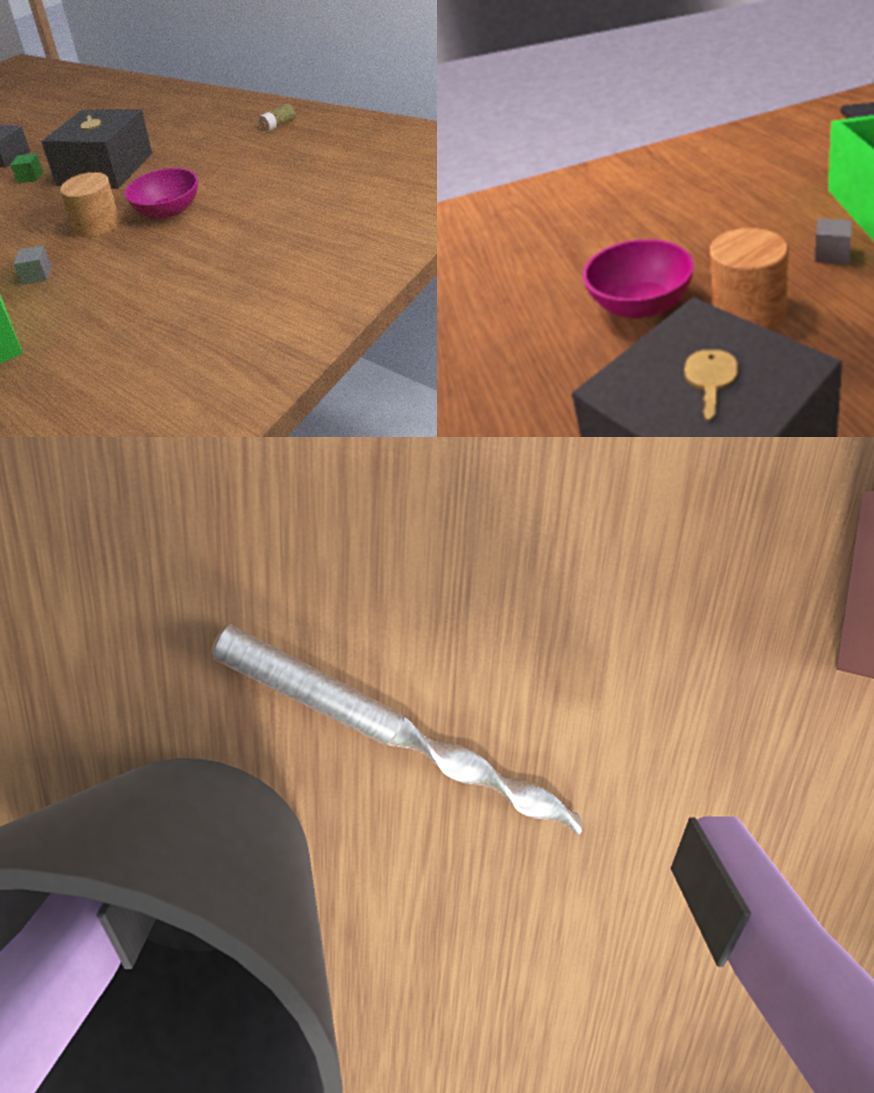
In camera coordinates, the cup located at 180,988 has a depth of 156 mm.
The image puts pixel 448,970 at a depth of 185 mm.
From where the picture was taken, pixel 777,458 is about 140 mm away.
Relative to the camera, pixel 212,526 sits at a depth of 132 mm.
